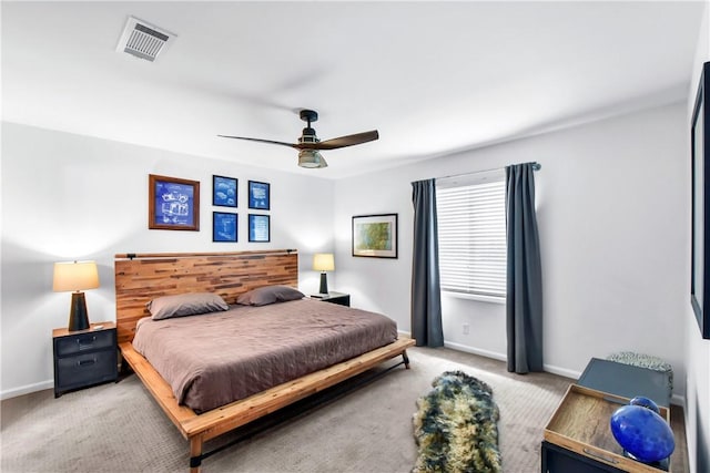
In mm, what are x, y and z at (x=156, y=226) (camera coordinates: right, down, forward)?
(-2372, -120, 3881)

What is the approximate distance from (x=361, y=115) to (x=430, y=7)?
138 cm

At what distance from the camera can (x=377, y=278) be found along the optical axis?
519cm

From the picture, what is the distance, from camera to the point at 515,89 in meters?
2.44

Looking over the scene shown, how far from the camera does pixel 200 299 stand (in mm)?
3750

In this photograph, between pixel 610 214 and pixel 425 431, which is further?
pixel 610 214

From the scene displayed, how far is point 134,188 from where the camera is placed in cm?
375

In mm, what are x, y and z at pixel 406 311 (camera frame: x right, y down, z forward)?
(766, 1121, 4812)

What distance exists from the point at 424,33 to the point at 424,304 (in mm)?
3315

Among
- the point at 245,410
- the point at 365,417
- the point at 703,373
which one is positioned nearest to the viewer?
the point at 703,373

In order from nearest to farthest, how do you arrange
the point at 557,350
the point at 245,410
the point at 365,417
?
the point at 245,410 → the point at 365,417 → the point at 557,350

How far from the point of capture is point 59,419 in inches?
102

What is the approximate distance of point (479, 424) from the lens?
232 cm

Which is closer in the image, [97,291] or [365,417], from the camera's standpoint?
[365,417]

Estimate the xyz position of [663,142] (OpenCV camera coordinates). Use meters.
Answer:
(2.64, -0.81, 2.77)

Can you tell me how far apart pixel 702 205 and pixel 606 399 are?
110 cm

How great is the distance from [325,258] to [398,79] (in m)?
3.41

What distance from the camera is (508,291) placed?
3561 mm

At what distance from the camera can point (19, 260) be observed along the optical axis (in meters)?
3.06

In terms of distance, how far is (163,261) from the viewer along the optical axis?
12.8ft

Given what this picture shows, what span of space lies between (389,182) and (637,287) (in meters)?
3.18

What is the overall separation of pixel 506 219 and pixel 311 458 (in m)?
3.02

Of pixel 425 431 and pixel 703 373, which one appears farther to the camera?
pixel 425 431
